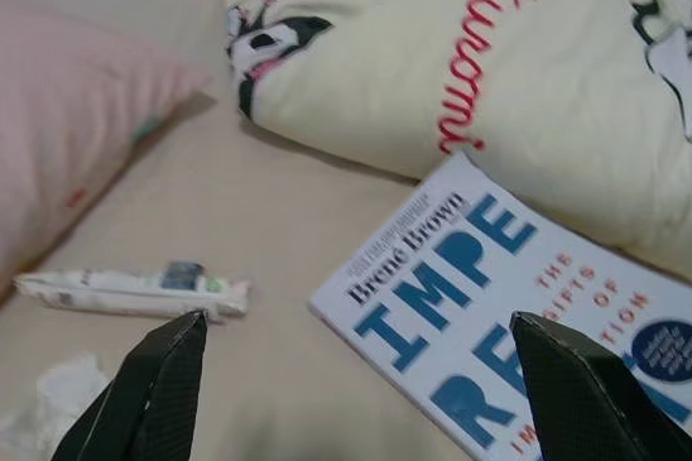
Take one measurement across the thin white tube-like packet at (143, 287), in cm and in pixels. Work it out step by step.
Actual span ~ 14.8 cm
Opposite edges: (15, 278), (247, 295)
Span in pixels = sqrt((247 - 15)**2 + (295 - 278)**2) = 233 px
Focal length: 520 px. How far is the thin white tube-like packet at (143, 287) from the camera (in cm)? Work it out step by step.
Distance = focal length * actual span / span in pixels = 520 * 14.8 / 233 = 33.0 cm
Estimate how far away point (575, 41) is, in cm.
32.9
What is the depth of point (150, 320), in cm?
32.9
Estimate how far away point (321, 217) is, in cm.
36.9
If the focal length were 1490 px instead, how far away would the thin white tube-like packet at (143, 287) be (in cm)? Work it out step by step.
Distance = focal length * actual span / span in pixels = 1490 * 14.8 / 233 = 94.6 cm
